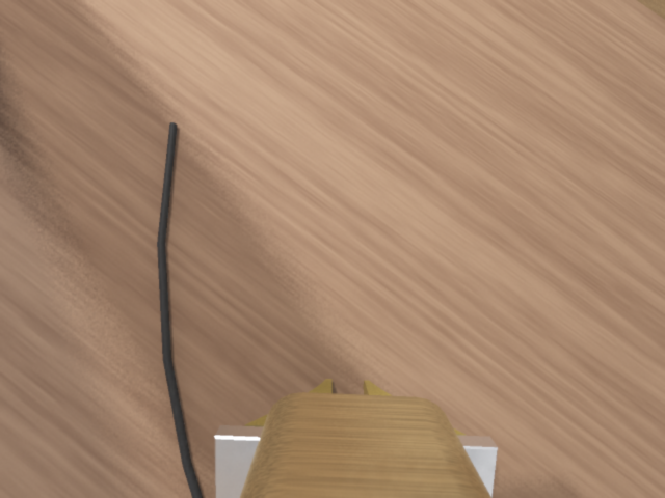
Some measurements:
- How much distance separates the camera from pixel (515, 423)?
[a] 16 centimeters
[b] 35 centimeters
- [a]
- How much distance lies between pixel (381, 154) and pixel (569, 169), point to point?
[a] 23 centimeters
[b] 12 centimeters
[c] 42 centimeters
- [b]
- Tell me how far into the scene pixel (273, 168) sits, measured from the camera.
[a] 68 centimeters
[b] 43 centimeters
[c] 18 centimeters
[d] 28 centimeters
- [c]
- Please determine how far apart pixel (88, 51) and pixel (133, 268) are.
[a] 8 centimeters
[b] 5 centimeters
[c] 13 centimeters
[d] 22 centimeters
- [c]
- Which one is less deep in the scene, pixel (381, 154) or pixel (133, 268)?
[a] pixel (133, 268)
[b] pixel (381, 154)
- [a]
